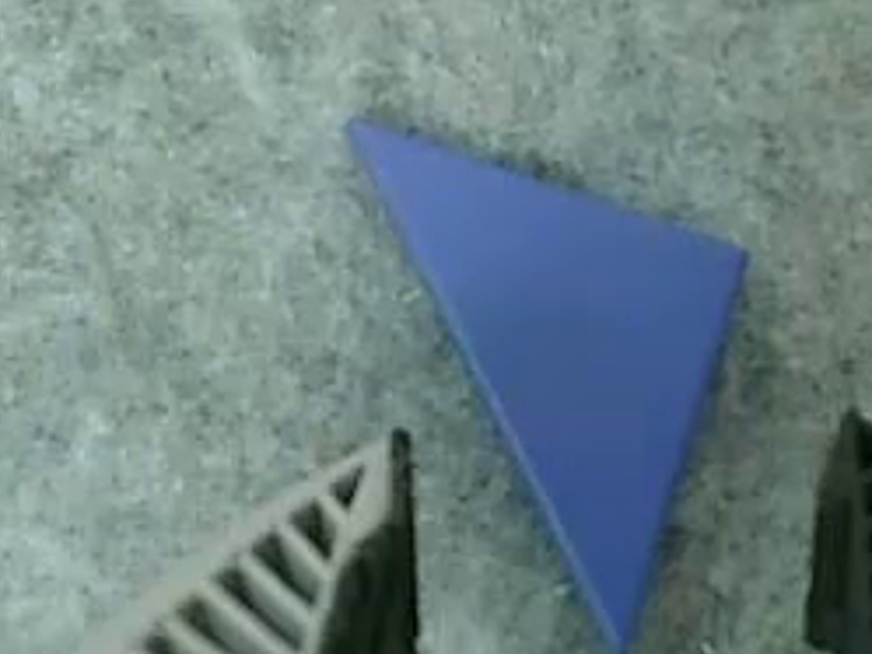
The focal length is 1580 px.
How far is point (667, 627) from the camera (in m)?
0.179
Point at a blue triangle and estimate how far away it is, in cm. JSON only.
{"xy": [569, 337], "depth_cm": 17.5}
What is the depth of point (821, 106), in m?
0.197
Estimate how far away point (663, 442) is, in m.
0.174
